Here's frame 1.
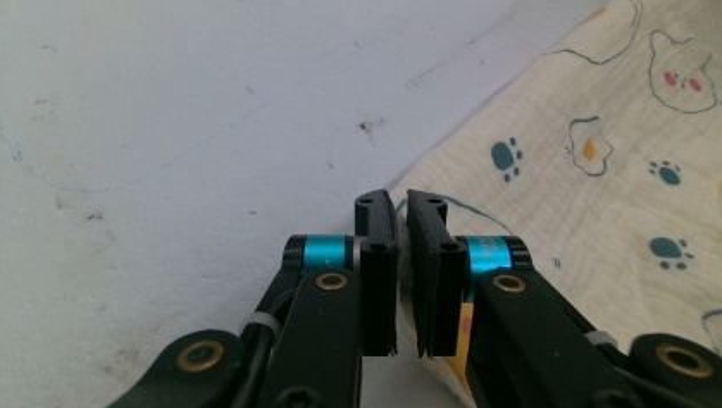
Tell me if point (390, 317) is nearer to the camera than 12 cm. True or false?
true
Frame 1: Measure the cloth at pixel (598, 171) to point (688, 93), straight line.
9.1 cm
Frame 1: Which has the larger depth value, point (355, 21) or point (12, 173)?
point (355, 21)
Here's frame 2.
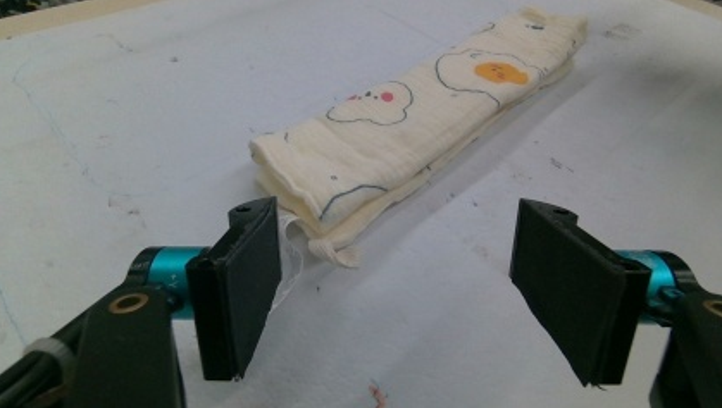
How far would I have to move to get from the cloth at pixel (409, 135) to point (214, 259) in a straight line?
15.6 cm
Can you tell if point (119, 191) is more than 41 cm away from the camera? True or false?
false
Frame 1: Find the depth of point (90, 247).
13.2 cm
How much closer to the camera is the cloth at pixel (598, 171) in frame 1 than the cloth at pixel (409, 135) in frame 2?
3.6 cm
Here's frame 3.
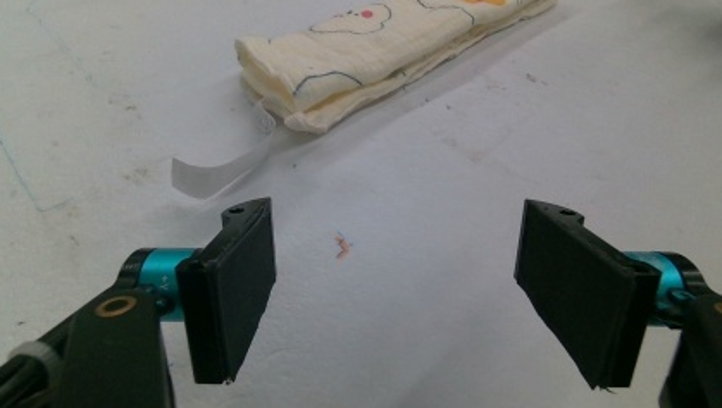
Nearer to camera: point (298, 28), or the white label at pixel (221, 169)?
the white label at pixel (221, 169)
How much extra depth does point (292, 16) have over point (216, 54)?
4.0 cm
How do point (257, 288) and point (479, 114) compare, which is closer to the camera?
point (257, 288)
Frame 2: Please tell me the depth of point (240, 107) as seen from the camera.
25.4 cm
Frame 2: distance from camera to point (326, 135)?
21.2 cm
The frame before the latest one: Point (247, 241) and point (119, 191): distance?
16.1 cm
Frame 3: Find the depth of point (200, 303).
6.9 cm
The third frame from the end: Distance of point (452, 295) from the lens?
8.0 cm
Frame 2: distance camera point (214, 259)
7.3 cm
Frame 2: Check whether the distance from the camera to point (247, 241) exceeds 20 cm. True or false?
false
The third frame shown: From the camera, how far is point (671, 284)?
7.4 cm
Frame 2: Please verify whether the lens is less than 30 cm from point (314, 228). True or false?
true
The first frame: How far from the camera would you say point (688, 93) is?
20.7 cm
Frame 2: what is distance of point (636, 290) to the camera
6.8 cm
